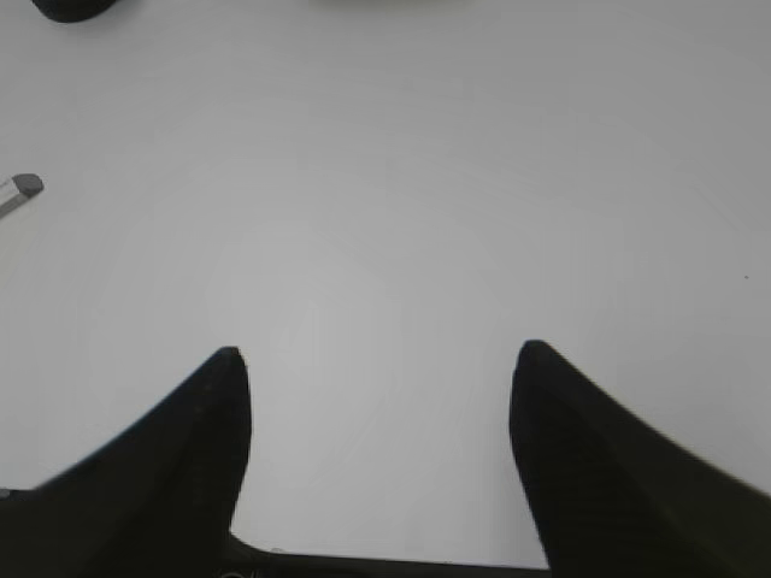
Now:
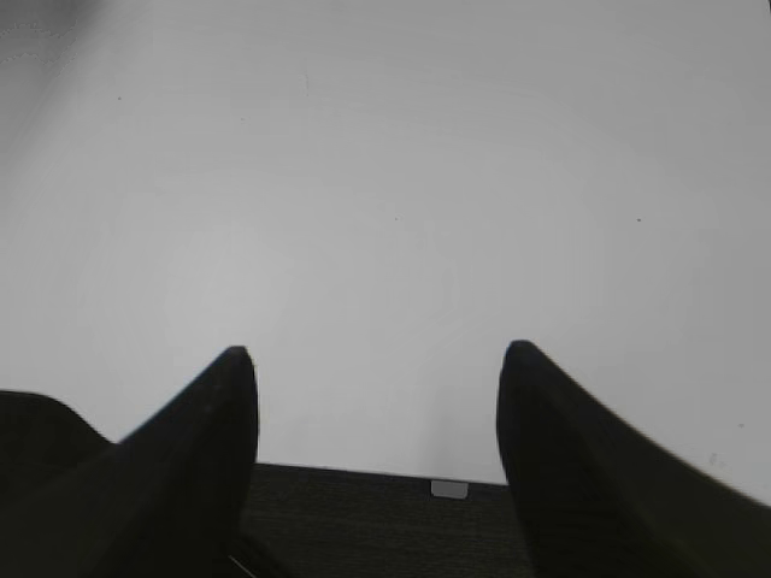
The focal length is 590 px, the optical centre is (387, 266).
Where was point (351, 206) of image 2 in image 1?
[441, 290]
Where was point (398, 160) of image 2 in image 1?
[483, 238]
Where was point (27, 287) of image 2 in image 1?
[156, 395]
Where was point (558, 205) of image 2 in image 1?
[654, 269]
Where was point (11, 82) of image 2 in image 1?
[123, 200]
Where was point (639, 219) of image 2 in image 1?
[744, 277]
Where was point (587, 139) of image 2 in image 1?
[678, 194]
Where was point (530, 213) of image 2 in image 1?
[625, 281]
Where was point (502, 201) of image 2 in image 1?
[595, 270]
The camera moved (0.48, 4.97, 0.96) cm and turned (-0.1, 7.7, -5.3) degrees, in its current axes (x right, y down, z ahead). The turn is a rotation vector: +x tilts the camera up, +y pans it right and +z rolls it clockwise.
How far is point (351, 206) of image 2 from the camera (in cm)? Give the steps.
Match in image 1: (441, 290)
Lens distortion: small
With the camera's turn undone = (441, 290) rotated by (0.1, -7.7, 5.3) degrees = (359, 290)
Parallax in y = 290 - 206 = 84 px
Pixels from centre = 290 - 266 = 24 px
Depth = (focal length * move down - pixels from centre * move ahead) / parallax = (590 * 4.97 - 24 * 0.96) / 84 = (2932.3 - 23.04) / 84 = 2909.26 / 84 = 34.6 cm
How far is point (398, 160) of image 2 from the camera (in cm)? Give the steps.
Match in image 1: (483, 238)
Lens distortion: small
With the camera's turn undone = (483, 238) rotated by (0.1, -7.7, 5.3) degrees = (405, 243)
Parallax in y = 243 - 160 = 83 px
Pixels from centre = 243 - 266 = -23 px
Depth = (focal length * move down - pixels from centre * move ahead) / parallax = (590 * 4.97 - (-23) * 0.96) / 83 = (2932.3 - (-22.08)) / 83 = 2954.38 / 83 = 35.6 cm
